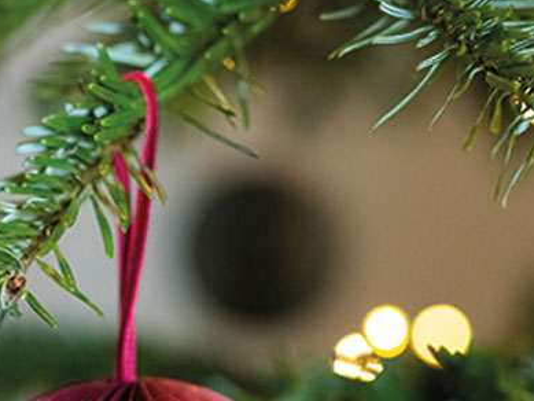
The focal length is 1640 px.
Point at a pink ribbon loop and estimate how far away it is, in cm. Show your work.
Location: (135, 232)
Opposite edges: (124, 381), (143, 73)
Size in pixels = √((143 - 124)² + (381 - 73)²) = 309 px
Actual size ≈ 5.5 cm
Distance = focal length × actual size / size in pixels = 1640 × 5.5 / 309 = 29.2 cm
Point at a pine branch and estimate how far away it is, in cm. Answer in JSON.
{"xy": [151, 44], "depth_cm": 31.1}
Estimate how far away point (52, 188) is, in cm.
27.3
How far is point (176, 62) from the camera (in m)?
0.307
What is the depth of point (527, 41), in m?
0.275
